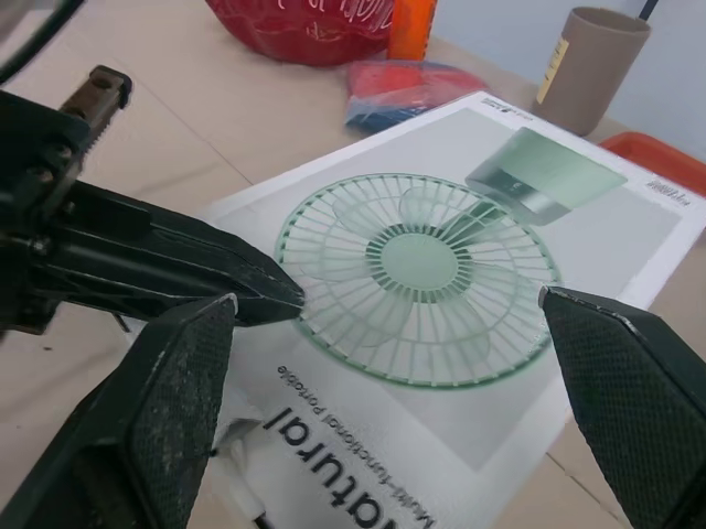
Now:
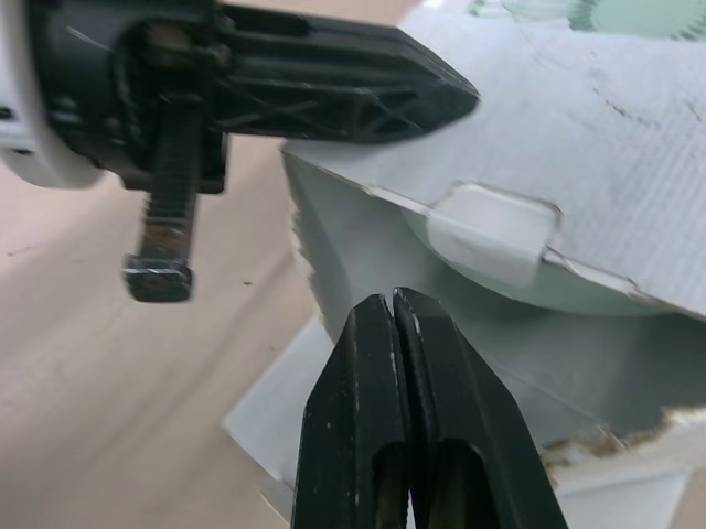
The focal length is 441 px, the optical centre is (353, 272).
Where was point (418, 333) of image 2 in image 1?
on the gripper
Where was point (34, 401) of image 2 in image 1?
out of view
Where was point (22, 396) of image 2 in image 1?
out of view
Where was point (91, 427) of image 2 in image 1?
out of view
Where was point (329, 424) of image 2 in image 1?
on the gripper
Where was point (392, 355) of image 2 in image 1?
on the gripper
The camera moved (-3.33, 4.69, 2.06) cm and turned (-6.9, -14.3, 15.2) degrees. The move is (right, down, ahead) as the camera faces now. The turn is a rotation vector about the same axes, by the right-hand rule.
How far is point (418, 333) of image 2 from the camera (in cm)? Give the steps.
Same point in image 1: it moves with the camera, so can't triangulate
Estimated depth ≈ 7.3 cm
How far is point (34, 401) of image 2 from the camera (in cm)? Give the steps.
Same point in image 1: out of view, so can't triangulate
Estimated depth ≈ 22.4 cm
